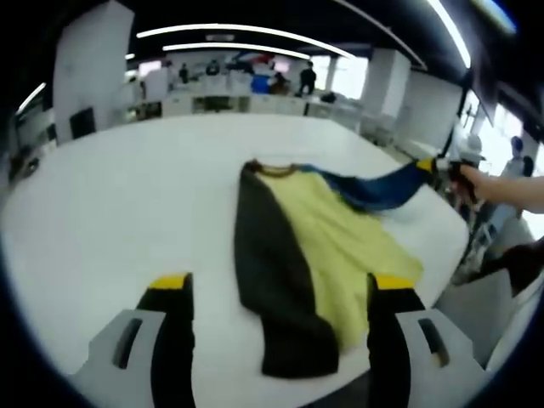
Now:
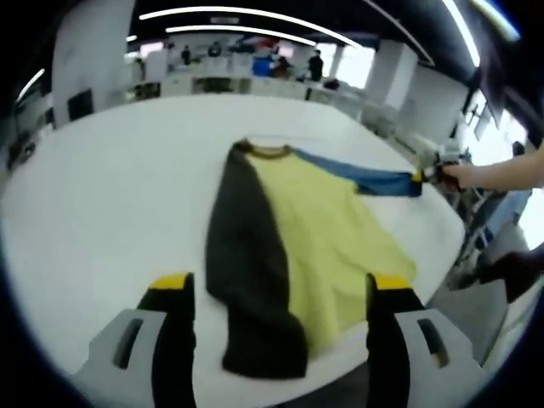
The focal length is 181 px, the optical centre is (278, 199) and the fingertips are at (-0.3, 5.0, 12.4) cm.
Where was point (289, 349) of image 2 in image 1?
[321, 350]
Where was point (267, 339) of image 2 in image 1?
[300, 343]
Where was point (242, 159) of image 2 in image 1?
[255, 179]
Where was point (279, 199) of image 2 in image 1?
[294, 215]
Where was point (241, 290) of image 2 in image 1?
[270, 301]
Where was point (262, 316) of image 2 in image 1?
[295, 322]
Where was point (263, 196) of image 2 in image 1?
[279, 214]
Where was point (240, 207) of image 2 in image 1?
[260, 226]
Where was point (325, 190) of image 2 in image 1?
[335, 204]
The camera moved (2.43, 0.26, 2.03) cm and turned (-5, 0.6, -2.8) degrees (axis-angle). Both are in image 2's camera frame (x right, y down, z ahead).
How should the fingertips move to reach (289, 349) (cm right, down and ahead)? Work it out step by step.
Same point in image 1: (321, 350)
Lens distortion: too large to triangulate
Depth by eye ≈ 14.2 cm
Right of the camera ≈ 1.1 cm
Down from the camera ≈ 15.8 cm
From the fingertips = (right, down, depth) - fingertips = (1.1, 15.8, 14.2) - (-0.3, 5.0, 12.4) = (1.4, 10.8, 1.8) cm
Is that point where the fingertips would close? no
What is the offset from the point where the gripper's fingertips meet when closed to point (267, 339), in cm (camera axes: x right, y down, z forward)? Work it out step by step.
Same point in image 1: (300, 343)
Lens distortion: too large to triangulate
Depth by eye ≈ 14.9 cm
Right of the camera ≈ -1.2 cm
Down from the camera ≈ 14.9 cm
From the fingertips = (right, down, depth) - fingertips = (-1.2, 14.9, 14.9) - (-0.3, 5.0, 12.4) = (-0.9, 9.9, 2.5) cm
Is that point where the fingertips would close? no
